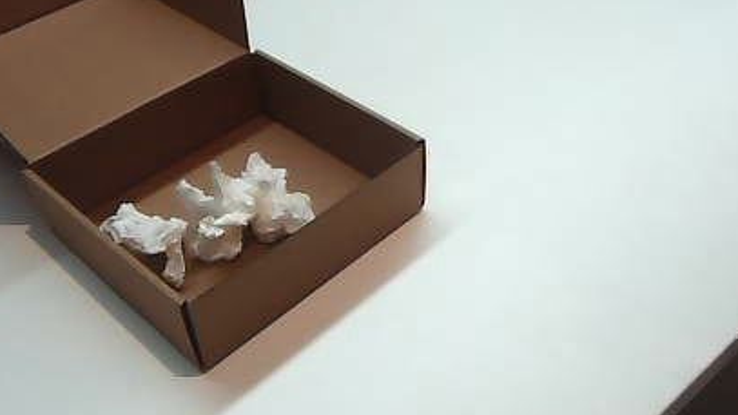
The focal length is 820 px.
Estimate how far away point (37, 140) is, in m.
0.581
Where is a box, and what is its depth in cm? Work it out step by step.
Location: (91, 42)
Edge pixels: (44, 216), (241, 6)
Size in the image = √((241 - 44)² + (216 - 6)²) = 288 px
Real size ≈ 22.0 cm
Depth = focal length × real size / size in the image = 820 × 22.0 / 288 = 62.6 cm
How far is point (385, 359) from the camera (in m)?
0.502
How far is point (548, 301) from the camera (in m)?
0.530
